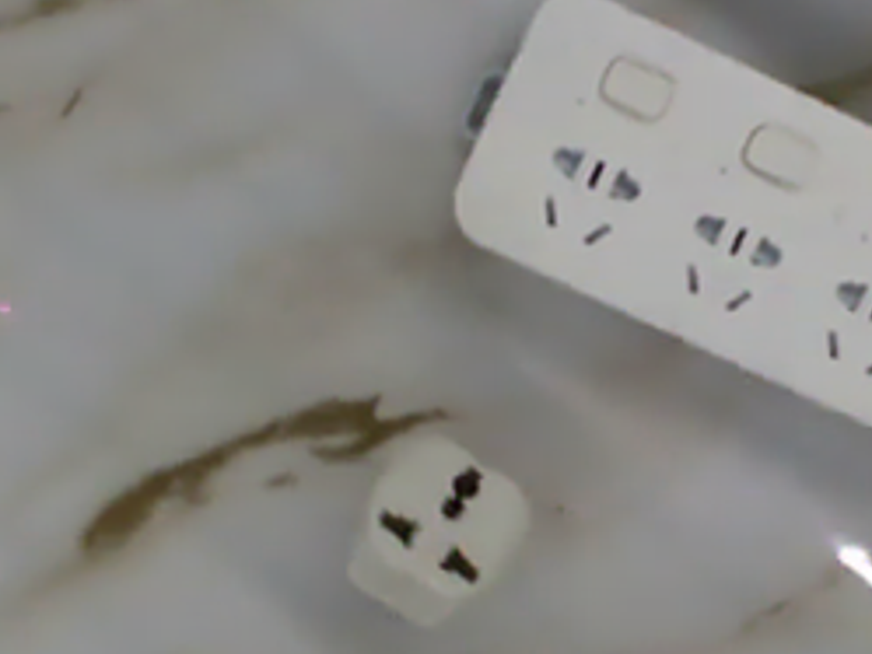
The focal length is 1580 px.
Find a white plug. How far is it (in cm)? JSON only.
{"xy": [450, 512], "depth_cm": 43.6}
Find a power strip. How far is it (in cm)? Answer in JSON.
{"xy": [677, 183], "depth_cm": 42.6}
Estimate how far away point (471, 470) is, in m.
0.437
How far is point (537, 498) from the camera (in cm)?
45.8
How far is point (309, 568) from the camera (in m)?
0.457
